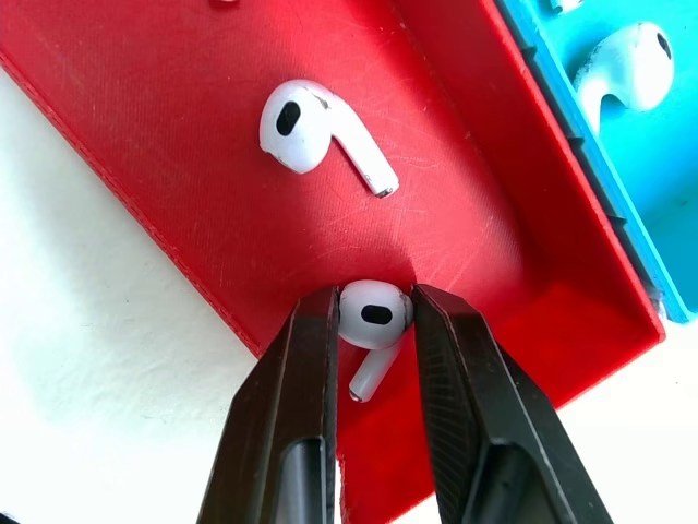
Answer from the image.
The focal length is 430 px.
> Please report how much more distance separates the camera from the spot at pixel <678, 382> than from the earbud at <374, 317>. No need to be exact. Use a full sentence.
With the earbud at <374, 317> set to zero depth, the spot at pixel <678, 382> sits at 44mm.
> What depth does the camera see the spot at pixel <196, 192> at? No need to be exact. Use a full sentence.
The z-distance from the camera to the spot at pixel <196, 192> is 96mm.
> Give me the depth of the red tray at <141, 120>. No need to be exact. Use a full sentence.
Relative to the camera, the red tray at <141, 120> sits at a depth of 92mm.
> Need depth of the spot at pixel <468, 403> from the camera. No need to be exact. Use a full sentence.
The spot at pixel <468, 403> sits 61mm from the camera.
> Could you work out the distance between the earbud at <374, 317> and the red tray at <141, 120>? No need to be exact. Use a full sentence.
The 3D distance between the earbud at <374, 317> and the red tray at <141, 120> comes to 66mm.
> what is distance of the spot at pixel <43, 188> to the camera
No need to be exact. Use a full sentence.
The distance from the camera to the spot at pixel <43, 188> is 96mm.
